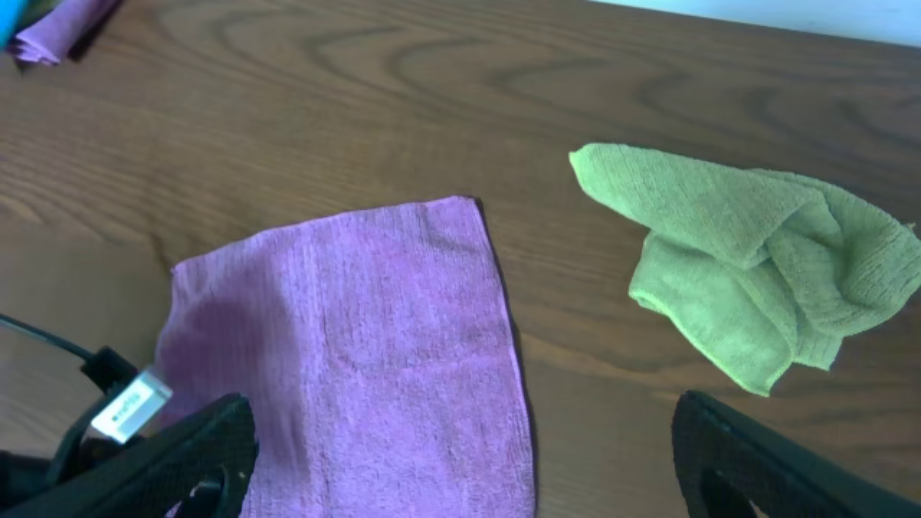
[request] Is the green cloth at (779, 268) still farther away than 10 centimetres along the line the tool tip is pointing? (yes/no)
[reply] yes
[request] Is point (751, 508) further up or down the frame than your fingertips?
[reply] down
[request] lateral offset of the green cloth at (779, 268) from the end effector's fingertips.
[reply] right: 23.7 centimetres
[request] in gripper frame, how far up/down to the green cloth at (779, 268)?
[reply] down: 7.9 centimetres
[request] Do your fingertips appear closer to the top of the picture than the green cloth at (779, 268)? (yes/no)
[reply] no
